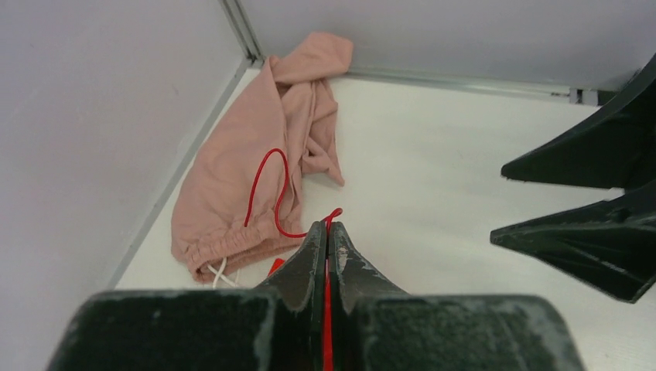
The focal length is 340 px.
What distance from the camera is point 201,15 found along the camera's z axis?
0.612 m

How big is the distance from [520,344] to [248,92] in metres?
0.623

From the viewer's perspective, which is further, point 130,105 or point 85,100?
point 130,105

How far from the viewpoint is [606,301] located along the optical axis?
38.8cm

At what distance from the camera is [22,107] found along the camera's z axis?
0.387 m

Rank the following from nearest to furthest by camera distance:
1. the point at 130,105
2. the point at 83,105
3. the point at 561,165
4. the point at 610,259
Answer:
1. the point at 610,259
2. the point at 561,165
3. the point at 83,105
4. the point at 130,105

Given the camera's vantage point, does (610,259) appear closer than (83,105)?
Yes

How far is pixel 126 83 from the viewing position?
1.637 ft

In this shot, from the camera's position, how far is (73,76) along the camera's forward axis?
1.414ft

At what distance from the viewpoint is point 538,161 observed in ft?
0.800

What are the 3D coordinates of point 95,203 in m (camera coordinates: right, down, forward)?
(-0.351, 0.025, 0.488)

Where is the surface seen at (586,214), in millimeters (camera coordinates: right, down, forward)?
(136, 15, 178)

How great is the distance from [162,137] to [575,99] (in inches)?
27.80

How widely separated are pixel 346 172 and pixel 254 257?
0.192 meters

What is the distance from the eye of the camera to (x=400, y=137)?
1.815 ft

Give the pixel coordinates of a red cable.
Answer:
(256,179)

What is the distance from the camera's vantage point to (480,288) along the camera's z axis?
1.374 feet
